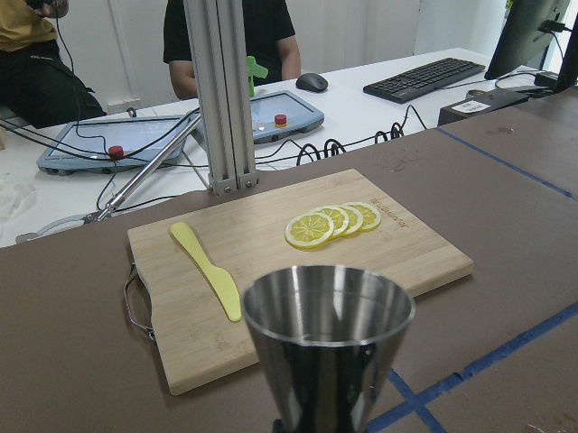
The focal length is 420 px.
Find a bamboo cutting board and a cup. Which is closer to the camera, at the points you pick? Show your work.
Bamboo cutting board: at (203, 346), depth ≈ 36.9 cm
Cup: at (328, 325), depth ≈ 15.1 cm
Depths: 15.1 < 36.9
Closer: cup
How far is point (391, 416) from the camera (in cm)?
33.0
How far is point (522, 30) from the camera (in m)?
0.866
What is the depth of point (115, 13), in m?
2.085
